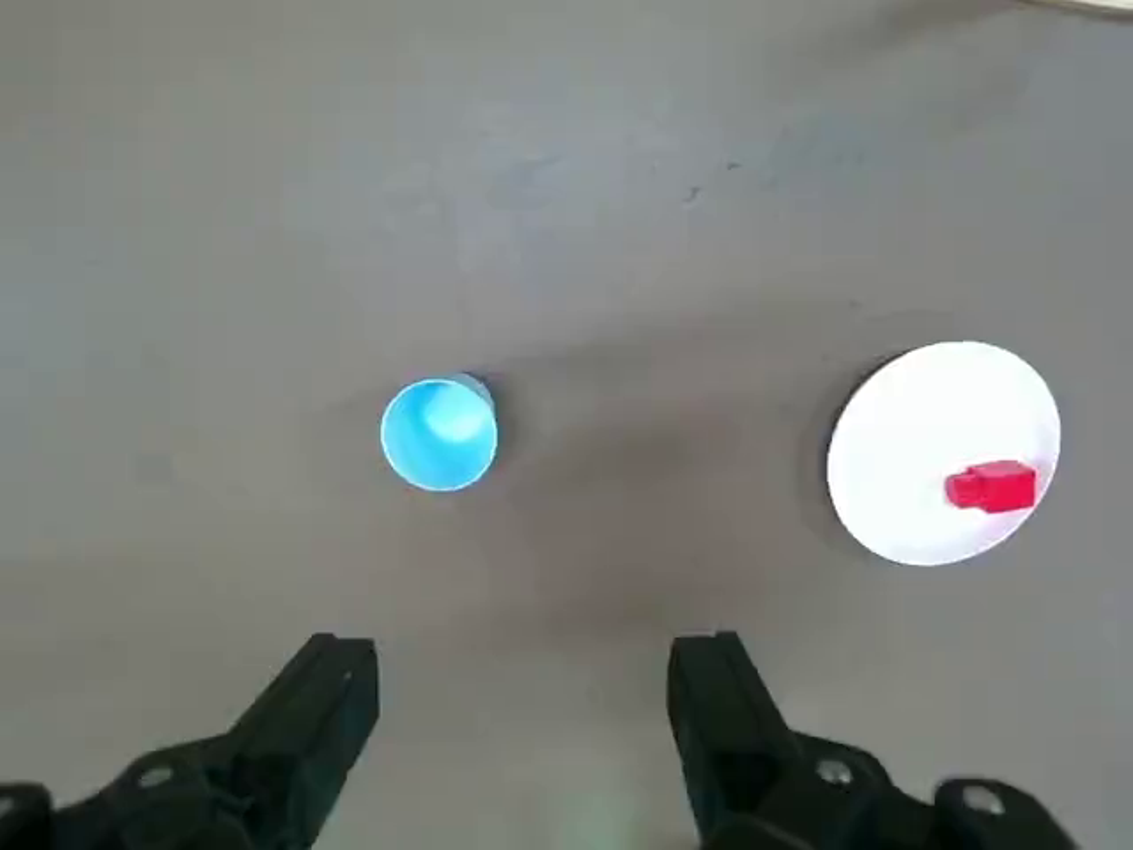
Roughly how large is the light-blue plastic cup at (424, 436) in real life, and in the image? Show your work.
Real size ≈ 8.6 cm
Endpoints: (381, 443), (497, 426)
Size in the image = √((497 - 381)² + (443 - 426)²) = 117 px
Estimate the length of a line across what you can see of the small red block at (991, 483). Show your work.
Real size ≈ 3.9 cm
Endpoints: (991, 463), (991, 512)
Size in the image = 512 - 463 = 49 px
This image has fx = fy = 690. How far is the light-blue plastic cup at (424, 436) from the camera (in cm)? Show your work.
Depth = focal length × real size / size in the image = 690 × 8.6 / 117 = 50.7 cm
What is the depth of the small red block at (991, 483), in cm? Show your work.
Depth = focal length × real size / size in the image = 690 × 3.9 / 49 = 54.9 cm
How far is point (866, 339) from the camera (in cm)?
52.4
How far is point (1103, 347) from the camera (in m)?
0.531
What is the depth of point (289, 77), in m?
0.465
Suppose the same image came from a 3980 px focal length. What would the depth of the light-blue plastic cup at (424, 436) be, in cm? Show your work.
Depth = focal length × real size / size in the image = 3980 × 8.6 / 117 = 292.5 cm
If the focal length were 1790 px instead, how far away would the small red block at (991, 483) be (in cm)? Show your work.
Depth = focal length × real size / size in the image = 1790 × 3.9 / 49 = 142.5 cm
